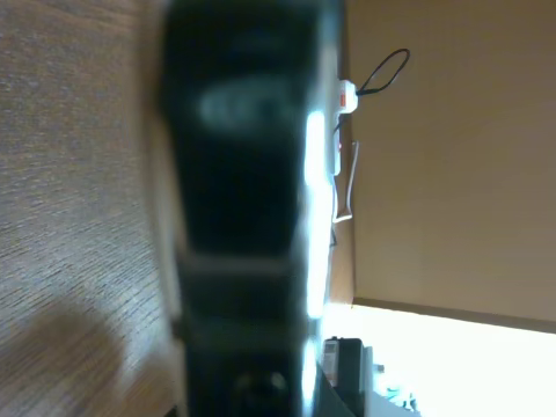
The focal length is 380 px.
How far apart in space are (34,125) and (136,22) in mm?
94

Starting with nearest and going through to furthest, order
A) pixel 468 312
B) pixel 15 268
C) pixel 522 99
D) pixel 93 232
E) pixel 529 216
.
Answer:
pixel 15 268 → pixel 93 232 → pixel 522 99 → pixel 529 216 → pixel 468 312

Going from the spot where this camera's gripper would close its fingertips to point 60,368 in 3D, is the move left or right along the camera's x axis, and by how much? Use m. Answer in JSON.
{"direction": "left", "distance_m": 0.091}

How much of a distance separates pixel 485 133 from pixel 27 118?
85.7cm

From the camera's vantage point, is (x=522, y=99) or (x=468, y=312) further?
(x=468, y=312)

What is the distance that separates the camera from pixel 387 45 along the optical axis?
83.4 centimetres

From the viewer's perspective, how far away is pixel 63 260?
0.16m

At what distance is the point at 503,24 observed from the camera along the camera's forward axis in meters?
0.73

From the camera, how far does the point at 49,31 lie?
0.16 metres

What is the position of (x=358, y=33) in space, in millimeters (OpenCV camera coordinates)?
(182, -397, 852)

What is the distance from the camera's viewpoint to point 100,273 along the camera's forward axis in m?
0.18

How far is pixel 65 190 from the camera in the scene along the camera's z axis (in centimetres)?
16.4

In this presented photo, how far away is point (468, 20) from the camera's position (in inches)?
29.77

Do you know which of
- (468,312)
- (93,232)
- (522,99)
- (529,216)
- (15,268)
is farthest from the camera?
(468,312)

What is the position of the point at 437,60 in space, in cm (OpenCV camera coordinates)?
(33.8, -31.4, 80.1)

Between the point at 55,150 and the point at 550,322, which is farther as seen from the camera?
the point at 550,322

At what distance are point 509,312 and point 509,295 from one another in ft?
0.14

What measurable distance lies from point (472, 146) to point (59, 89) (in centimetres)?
83.9

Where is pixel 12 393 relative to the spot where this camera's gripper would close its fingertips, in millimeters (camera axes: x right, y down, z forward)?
(-98, 36, 44)

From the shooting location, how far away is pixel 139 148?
0.688 ft

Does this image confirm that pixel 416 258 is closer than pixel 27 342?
No

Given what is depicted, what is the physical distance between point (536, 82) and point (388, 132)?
29.6cm

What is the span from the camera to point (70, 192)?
166 mm

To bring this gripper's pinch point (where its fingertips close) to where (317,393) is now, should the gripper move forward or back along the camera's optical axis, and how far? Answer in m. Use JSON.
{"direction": "back", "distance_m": 0.034}

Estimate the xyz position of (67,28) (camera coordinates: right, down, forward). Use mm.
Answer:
(-95, -81, 166)

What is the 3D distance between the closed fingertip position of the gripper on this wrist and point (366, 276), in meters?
0.95

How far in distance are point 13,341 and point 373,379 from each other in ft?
0.57
